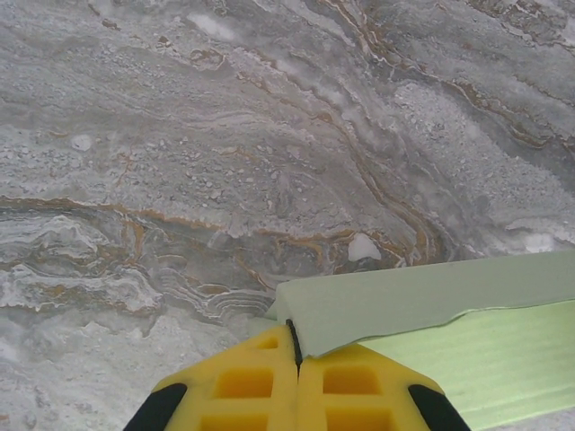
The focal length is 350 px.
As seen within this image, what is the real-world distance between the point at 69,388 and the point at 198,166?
0.14 meters

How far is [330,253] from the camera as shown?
21.8cm

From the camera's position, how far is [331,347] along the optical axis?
0.243 ft

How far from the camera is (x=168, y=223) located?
0.20 metres

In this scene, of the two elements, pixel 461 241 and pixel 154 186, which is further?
pixel 461 241

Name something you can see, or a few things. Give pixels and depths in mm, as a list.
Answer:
- box (422, 301): 93 mm

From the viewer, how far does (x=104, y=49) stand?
22.0 centimetres

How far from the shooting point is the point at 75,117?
0.678 ft

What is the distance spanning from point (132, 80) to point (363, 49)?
0.529ft

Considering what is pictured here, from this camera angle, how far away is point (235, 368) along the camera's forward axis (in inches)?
2.76

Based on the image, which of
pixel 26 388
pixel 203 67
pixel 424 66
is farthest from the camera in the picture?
pixel 424 66

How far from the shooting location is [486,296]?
9.8 cm

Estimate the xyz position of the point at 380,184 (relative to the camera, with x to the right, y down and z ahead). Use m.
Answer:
(0.059, -0.021, 0.235)

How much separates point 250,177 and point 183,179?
4.0cm

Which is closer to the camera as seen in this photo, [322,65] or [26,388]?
[26,388]

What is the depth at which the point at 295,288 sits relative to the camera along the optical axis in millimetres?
102

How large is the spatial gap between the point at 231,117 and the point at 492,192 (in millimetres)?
190

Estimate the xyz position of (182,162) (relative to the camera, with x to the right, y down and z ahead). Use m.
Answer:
(-0.066, -0.032, 0.213)
